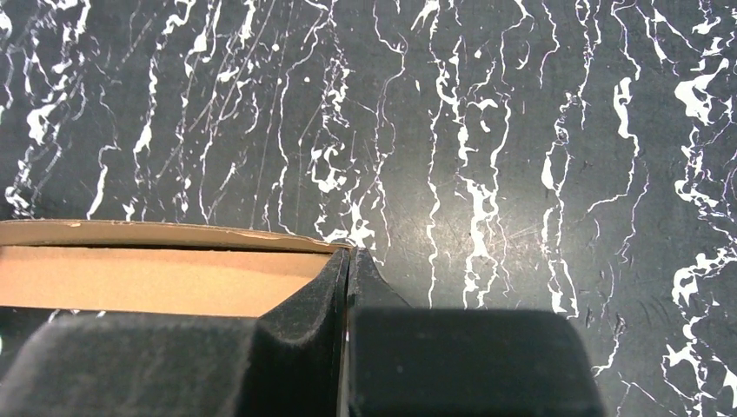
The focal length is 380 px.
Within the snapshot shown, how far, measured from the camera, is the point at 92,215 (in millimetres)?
355

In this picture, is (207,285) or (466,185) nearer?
(207,285)

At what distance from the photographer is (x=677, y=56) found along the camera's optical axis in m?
0.305

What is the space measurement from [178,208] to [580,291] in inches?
13.62

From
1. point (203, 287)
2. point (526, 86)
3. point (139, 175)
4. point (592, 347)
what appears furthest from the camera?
point (139, 175)

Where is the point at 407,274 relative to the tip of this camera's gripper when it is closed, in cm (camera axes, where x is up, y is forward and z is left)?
(-3.3, 15.6, -3.8)

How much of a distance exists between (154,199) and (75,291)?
18.0 centimetres

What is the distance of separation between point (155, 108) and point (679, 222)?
467 mm

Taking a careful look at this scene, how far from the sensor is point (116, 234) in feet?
0.620

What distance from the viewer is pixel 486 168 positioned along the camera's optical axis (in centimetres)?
31.1

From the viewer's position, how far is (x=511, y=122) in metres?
0.315

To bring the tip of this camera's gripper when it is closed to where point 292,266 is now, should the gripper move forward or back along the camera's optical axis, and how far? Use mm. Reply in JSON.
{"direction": "forward", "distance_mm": 24}

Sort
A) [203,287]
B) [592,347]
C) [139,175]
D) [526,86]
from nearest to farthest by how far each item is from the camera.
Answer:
[203,287] → [592,347] → [526,86] → [139,175]

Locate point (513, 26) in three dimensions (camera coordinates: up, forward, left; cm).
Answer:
(16.4, 33.0, -12.7)

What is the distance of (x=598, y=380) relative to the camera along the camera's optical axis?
272 millimetres

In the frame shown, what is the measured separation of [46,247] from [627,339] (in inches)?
14.67

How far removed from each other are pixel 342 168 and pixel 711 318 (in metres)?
0.299

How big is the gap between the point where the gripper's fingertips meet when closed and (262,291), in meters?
0.051

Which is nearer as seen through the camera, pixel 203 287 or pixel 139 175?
pixel 203 287

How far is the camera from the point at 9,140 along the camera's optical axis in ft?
1.258

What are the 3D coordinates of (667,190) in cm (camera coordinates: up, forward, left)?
(1.7, 28.9, -23.1)

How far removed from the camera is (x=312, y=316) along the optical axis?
79 millimetres

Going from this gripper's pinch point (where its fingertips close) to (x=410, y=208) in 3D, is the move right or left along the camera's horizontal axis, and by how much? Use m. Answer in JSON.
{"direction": "right", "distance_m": 0.042}

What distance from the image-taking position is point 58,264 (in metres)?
0.188

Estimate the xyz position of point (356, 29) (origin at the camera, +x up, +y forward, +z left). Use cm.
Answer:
(17.1, 35.1, 1.2)

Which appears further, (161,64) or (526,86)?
(161,64)

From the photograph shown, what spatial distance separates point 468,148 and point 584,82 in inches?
4.37
